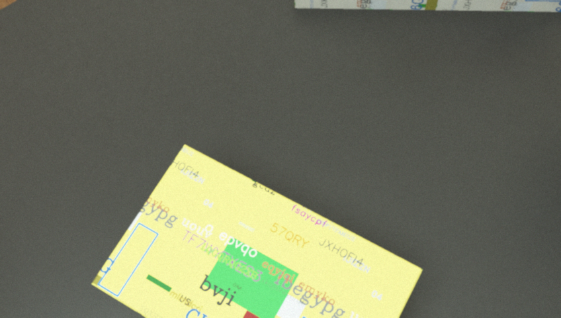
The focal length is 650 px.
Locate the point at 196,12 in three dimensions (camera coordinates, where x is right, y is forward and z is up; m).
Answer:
(-0.066, 0.515, 0.116)

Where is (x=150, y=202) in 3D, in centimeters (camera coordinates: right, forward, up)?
(-7.7, 38.7, -2.6)

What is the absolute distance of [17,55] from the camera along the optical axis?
509mm

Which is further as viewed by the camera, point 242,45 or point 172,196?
point 242,45

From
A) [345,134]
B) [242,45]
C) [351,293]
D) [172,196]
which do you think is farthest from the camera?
[242,45]

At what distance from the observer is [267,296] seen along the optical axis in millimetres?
362

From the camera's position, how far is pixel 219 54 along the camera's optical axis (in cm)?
49.9

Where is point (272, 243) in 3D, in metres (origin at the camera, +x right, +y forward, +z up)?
(-0.005, 0.373, -0.048)

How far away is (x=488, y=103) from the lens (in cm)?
47.0

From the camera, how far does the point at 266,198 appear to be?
15.10 inches

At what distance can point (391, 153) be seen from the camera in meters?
0.46

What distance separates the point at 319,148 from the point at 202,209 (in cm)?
11.6

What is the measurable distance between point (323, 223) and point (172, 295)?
95 millimetres

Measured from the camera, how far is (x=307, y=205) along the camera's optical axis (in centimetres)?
44.9

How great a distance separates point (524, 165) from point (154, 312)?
267mm

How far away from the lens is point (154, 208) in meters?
0.39

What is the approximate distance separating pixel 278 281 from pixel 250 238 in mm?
30

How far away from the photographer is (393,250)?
0.43m

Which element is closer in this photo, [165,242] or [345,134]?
[165,242]

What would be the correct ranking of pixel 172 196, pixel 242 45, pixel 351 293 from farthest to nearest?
pixel 242 45 → pixel 172 196 → pixel 351 293

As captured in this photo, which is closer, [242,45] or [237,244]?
[237,244]

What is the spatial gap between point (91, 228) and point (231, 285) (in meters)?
0.14

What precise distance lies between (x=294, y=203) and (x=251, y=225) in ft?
0.09
